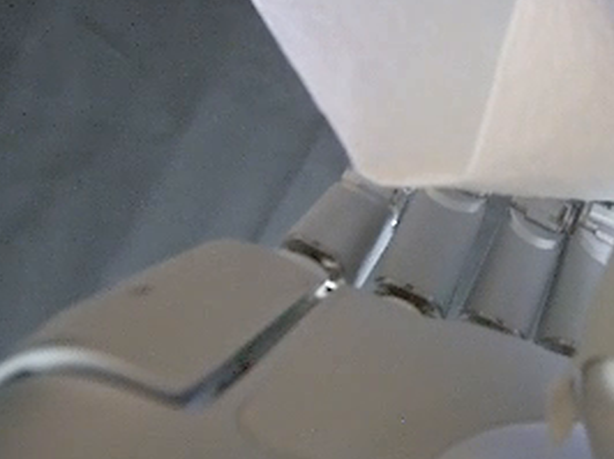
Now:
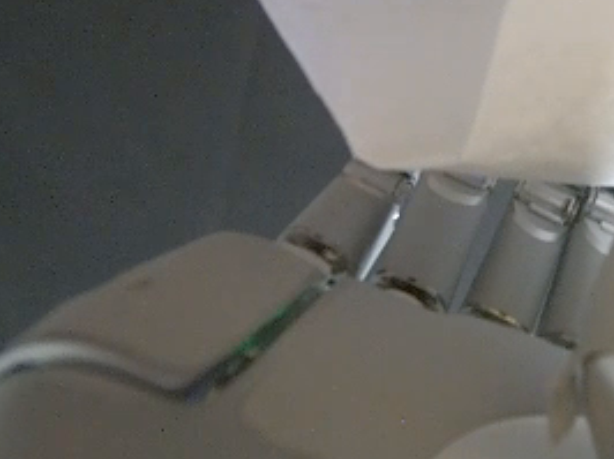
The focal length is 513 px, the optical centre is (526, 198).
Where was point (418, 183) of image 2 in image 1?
moved
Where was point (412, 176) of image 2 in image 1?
moved
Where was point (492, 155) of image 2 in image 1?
moved
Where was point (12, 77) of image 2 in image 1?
out of view
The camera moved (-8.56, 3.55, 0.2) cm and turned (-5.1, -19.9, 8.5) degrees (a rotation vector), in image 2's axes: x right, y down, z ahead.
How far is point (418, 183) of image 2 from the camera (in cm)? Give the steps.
Match in image 1: it moved, so can't triangulate
Depth by eye ≈ 10.8 cm
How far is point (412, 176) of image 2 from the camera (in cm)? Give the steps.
Match in image 1: it moved, so can't triangulate
Depth by eye ≈ 10.9 cm
